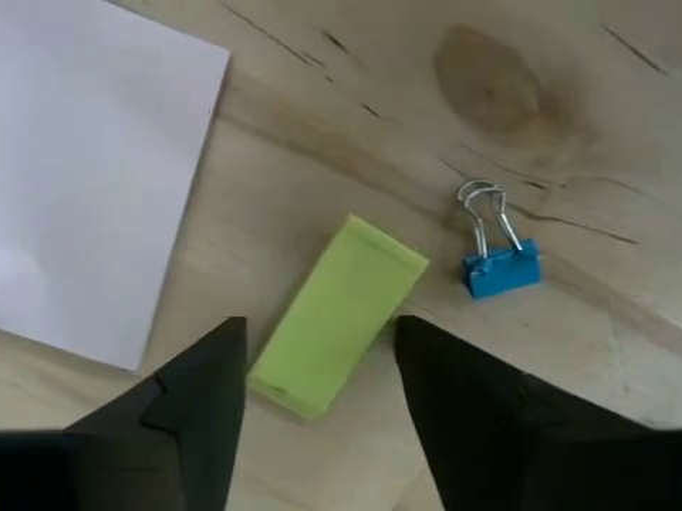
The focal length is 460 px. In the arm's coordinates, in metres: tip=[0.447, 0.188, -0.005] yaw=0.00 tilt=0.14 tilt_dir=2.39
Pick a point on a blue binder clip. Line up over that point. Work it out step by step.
Blue binder clip: pixel (503, 268)
Where the gripper would land: (331, 334)
Offset right in the picture ≈ 0.036 m
Offset up in the picture ≈ 0.018 m
Picture right, in the arm's axes = (cos(yaw), sin(yaw)) = (cos(0.00), sin(0.00)) = (1.000, 0.000)
Picture up, in the arm's axes = (-sin(yaw), cos(yaw)) = (0.000, 1.000)
Move = offset right * picture right + offset up * picture up = 0.036 * (1.000, 0.000) + 0.018 * (0.000, 1.000) = (0.036, 0.018) m
Target = tip + move = (0.447, 0.188) + (0.036, 0.018) = (0.483, 0.206) m
Distance to move = sqrt(0.036^2 + 0.018^2) = 0.040 m
Lined up before the move (within 0.02 m)? 0.040 >= 0.02, so no
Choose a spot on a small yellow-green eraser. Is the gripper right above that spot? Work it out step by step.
Small yellow-green eraser: pixel (368, 268)
Where the gripper would land: (331, 334)
Offset right in the picture ≈ 0.008 m
Offset up in the picture ≈ 0.018 m
Picture right, in the arm's axes = (cos(yaw), sin(yaw)) = (cos(0.00), sin(0.00)) = (1.000, 0.000)
Picture up, in the arm's axes = (-sin(yaw), cos(yaw)) = (0.000, 1.000)
Move = offset right * picture right + offset up * picture up = 0.008 * (1.000, 0.000) + 0.018 * (0.000, 1.000) = (0.008, 0.018) m
Target = tip + move = (0.447, 0.188) + (0.008, 0.018) = (0.455, 0.206) m
Distance to move = sqrt(0.008^2 + 0.018^2) = 0.01970 m
Lined up (within 0.02 m)? 0.01970 < 0.02, so yes
